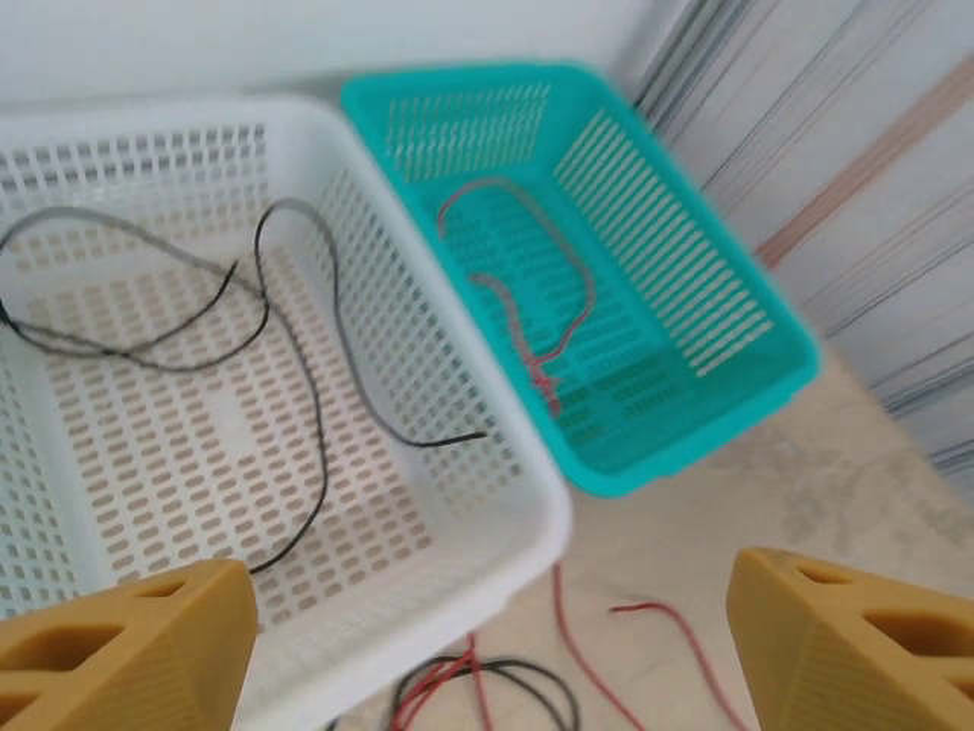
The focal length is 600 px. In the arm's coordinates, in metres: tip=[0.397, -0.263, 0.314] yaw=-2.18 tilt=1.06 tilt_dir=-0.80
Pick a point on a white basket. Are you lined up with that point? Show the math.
White basket: pixel (137, 472)
Where the gripper would land if lowered straight down: (334, 679)
Gap right in the image ≈ -0.120 m
Gap up in the image ≈ 0.110 m
Image right, in the arm's axes = (cos(yaw), sin(yaw)) = (cos(-2.18), sin(-2.18)) = (-0.572, -0.820)
Image up, in the arm's axes = (-sin(yaw), cos(yaw)) = (0.820, -0.572)
Move = gap right * image right + gap up * image up = -0.120 * (-0.572, -0.820) + 0.110 * (0.820, -0.572) = (0.159, 0.035) m
New position = tip + move = (0.397, -0.263) + (0.159, 0.035) = (0.556, -0.228) m
Length of the move = sqrt(0.159^2 + 0.035^2) = 0.163 m
Lined up (within 0.02 m)? 0.163 >= 0.02, so no
